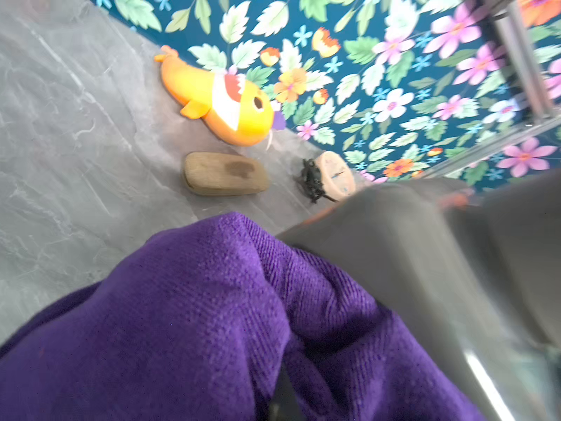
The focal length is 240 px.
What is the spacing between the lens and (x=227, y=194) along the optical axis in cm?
37.4

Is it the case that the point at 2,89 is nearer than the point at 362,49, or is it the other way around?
the point at 2,89

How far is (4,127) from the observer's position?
218mm

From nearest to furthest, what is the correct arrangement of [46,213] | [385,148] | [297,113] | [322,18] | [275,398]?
[275,398] → [46,213] → [322,18] → [297,113] → [385,148]

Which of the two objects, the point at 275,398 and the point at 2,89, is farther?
the point at 2,89

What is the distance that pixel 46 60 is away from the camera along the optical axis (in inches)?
10.75

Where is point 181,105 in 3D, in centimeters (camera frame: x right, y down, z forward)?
(-17.7, -17.4, 39.8)

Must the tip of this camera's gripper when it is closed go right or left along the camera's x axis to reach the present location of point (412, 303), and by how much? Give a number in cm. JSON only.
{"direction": "right", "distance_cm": 5.8}

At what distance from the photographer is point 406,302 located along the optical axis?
0.301 feet

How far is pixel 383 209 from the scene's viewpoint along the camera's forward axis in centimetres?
9.9

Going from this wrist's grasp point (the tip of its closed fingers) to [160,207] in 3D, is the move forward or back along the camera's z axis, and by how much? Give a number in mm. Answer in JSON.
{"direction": "forward", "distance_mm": 210}

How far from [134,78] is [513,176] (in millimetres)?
965

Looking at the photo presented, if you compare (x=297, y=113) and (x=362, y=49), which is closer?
(x=362, y=49)

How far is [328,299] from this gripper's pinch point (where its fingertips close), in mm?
35

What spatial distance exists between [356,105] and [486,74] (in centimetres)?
27.8

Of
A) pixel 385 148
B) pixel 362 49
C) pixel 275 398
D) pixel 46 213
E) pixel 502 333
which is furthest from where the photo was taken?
pixel 385 148

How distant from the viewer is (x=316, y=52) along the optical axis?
502mm

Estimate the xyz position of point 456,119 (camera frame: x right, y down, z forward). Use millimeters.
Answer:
(470, -231, 700)

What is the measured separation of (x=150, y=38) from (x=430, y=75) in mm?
608

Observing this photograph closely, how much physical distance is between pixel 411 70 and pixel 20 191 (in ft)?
2.342

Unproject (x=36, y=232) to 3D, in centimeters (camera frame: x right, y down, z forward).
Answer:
(-24.4, 2.0, 20.6)

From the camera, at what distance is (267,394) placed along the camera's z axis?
6.4 centimetres

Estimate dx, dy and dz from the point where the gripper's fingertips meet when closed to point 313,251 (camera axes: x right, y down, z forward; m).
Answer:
(0.027, -0.032, 0.024)

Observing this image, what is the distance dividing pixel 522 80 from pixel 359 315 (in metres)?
0.757

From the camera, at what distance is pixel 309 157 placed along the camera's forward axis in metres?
0.630

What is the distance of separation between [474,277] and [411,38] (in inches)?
22.26

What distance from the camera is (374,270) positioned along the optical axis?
0.098m
